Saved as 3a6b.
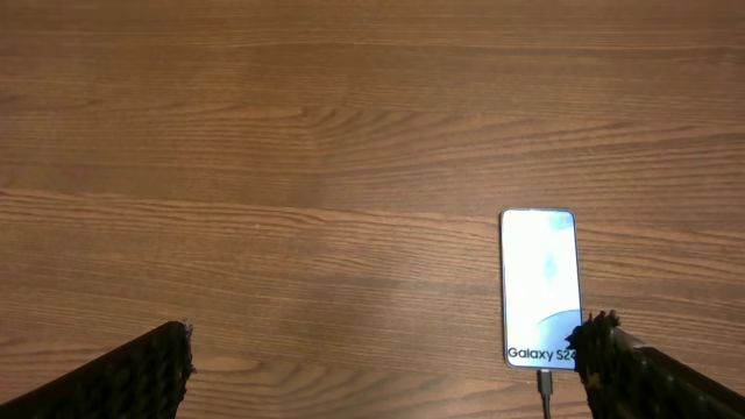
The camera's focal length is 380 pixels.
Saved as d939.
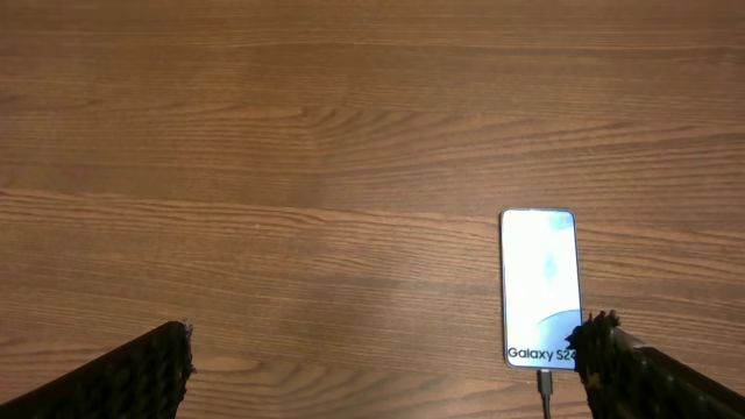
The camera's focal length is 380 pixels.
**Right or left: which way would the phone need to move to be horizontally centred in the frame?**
left

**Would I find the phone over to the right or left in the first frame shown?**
right

